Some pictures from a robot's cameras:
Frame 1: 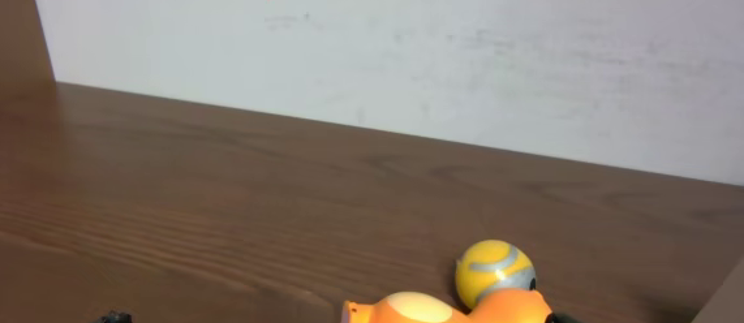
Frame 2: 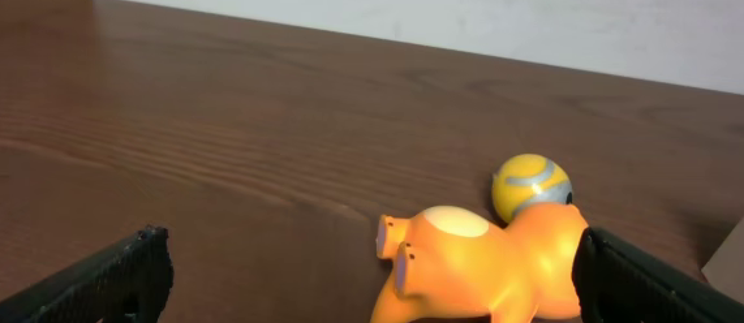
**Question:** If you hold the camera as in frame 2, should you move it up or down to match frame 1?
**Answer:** up

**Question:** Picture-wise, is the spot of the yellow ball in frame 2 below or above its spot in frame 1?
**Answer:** above

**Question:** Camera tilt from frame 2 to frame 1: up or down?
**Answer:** up

